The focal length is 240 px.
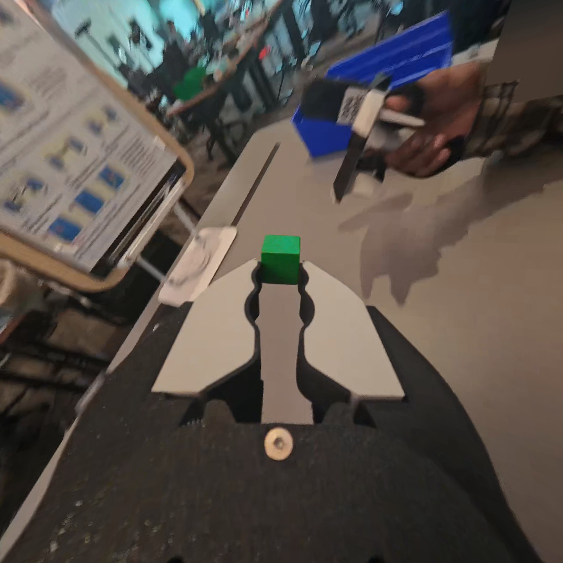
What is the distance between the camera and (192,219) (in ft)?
8.18

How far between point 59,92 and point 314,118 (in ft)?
1.29

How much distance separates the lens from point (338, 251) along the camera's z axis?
0.41m

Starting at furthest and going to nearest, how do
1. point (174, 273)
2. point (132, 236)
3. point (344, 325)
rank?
point (174, 273) → point (132, 236) → point (344, 325)

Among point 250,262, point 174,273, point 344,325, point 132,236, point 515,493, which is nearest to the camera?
point 344,325

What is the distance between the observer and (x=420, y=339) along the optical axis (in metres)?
0.28

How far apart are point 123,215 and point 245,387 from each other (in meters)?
0.47

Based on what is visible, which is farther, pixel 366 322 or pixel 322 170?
pixel 322 170

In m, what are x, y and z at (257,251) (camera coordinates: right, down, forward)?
(-0.051, -0.065, 0.512)

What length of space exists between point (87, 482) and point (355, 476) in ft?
0.17

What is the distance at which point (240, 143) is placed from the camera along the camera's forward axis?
2.95 meters

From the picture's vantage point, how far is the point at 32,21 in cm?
34.4

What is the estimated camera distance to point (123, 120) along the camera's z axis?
426mm

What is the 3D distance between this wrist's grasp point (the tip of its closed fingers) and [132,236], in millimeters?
402

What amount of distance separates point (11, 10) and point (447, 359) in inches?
28.71

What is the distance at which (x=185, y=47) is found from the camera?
4442 millimetres

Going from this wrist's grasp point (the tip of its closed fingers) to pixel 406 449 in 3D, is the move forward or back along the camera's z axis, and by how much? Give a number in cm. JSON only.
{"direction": "back", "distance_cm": 9.4}

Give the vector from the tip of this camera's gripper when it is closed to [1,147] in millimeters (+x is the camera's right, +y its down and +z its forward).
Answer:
(-378, -172, 176)

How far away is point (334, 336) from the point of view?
0.263 feet

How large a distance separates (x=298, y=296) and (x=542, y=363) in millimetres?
285

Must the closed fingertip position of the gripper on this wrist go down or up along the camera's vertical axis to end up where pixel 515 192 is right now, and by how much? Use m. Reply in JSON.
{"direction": "up", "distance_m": 0.110}

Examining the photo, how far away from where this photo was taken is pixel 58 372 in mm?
2159

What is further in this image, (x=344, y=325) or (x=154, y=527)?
(x=344, y=325)

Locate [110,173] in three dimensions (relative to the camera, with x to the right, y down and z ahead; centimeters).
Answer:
(-29.5, -18.7, 40.8)

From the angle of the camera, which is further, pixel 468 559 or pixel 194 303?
pixel 194 303

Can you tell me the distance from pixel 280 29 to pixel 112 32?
11.525 ft

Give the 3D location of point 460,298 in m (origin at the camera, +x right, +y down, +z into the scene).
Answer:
(0.215, 0.020, 0.285)
